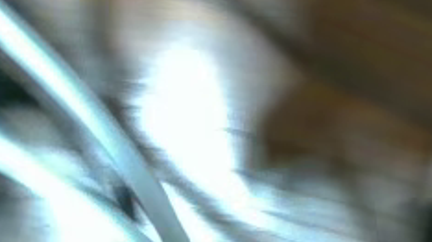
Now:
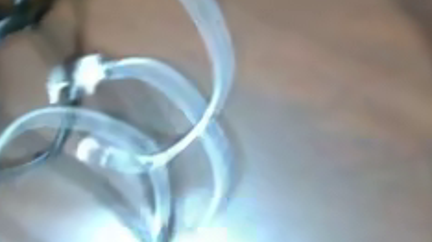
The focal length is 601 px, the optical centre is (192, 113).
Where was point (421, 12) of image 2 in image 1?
out of view
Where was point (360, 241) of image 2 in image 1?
out of view
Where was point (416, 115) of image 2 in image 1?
out of view
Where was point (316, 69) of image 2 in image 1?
out of view
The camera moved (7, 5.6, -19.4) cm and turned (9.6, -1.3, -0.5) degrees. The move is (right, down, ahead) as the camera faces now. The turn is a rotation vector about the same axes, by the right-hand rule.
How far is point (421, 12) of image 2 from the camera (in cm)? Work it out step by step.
Same point in image 1: out of view, so can't triangulate
Estimated depth ≈ 26.4 cm
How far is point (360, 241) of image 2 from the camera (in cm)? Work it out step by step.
Same point in image 1: out of view, so can't triangulate
Estimated depth ≈ 28.6 cm
